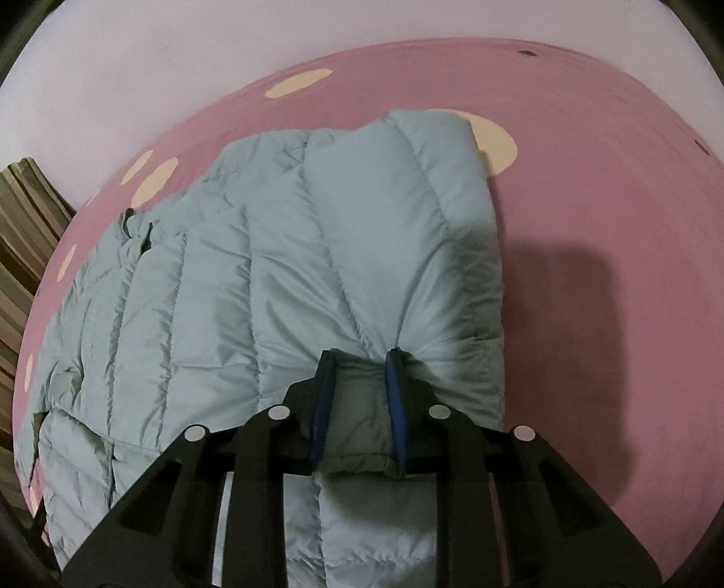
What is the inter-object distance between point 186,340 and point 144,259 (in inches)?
4.17

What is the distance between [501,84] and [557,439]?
0.335 meters

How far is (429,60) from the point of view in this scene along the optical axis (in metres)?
0.279

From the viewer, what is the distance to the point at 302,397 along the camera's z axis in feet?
0.270

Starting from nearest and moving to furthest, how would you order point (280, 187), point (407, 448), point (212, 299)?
point (407, 448), point (212, 299), point (280, 187)

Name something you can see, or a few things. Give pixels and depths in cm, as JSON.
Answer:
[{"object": "pale blue quilted puffer jacket", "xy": [290, 281], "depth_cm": 13.1}]

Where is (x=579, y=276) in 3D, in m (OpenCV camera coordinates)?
(0.114, -0.009, 0.113)

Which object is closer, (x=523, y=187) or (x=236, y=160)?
(x=523, y=187)

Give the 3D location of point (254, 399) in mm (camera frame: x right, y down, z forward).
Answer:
(-45, 44, 104)

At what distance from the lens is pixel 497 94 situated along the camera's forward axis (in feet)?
0.680

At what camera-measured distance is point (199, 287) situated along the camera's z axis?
5.48 inches

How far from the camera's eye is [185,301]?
0.447 ft

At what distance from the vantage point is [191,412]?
10.0cm

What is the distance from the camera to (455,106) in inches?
8.05

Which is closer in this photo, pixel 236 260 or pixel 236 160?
pixel 236 260

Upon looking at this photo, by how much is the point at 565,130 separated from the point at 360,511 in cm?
30.1

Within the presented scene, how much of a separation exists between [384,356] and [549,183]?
155 mm

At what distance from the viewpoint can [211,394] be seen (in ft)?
0.340
